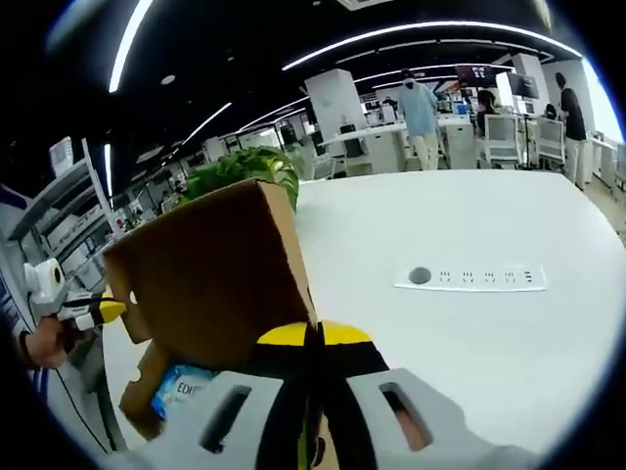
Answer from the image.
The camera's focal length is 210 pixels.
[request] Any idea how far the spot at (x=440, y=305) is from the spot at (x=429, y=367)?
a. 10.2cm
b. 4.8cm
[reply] a
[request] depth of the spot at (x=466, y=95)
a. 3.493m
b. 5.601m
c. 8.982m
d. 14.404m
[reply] a
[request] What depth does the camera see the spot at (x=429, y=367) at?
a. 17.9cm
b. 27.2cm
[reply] a
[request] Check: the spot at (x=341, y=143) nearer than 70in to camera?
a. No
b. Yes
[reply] a
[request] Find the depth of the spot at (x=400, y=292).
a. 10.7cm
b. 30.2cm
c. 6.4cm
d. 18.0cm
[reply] b
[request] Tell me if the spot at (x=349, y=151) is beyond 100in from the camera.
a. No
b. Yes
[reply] b
